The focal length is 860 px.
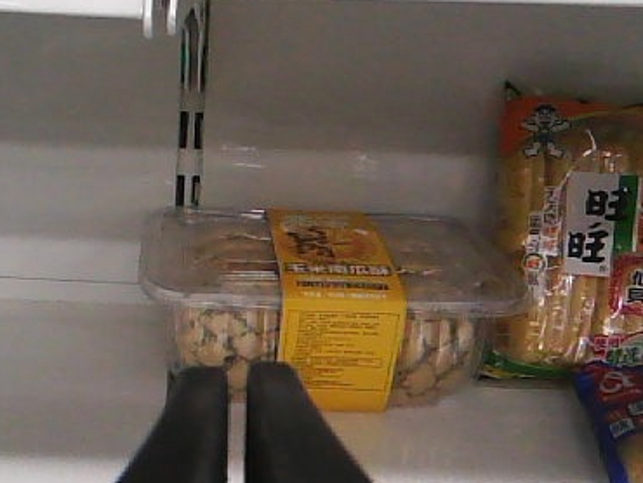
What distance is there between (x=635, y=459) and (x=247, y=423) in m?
0.44

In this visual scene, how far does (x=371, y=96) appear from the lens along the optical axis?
0.63m

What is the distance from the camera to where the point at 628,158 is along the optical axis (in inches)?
23.94

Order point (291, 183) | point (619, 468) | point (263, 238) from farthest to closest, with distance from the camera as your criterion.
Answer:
1. point (291, 183)
2. point (263, 238)
3. point (619, 468)

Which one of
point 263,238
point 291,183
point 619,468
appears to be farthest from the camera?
point 291,183

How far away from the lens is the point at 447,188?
662mm

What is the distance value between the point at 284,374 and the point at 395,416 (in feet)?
1.50

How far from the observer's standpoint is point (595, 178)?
0.60 meters

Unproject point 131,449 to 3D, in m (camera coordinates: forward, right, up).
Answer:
(0.503, -0.113, -0.123)

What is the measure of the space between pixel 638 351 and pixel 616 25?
0.23 meters

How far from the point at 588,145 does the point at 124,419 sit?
0.36 m

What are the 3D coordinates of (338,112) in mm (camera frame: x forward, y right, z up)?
(631, 12, 95)

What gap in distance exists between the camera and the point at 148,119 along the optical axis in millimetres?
619

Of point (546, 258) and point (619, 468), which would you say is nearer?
point (619, 468)

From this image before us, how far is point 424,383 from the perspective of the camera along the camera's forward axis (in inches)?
21.81

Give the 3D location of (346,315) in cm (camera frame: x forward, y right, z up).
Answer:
(50.8, 1.4, -4.3)

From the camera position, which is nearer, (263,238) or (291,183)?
(263,238)

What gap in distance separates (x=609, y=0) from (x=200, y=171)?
0.42 meters

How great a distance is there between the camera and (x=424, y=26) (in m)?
0.61

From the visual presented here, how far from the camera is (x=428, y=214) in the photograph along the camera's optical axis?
0.67 m

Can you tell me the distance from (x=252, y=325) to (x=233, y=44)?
211 mm

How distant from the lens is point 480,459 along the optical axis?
527 mm
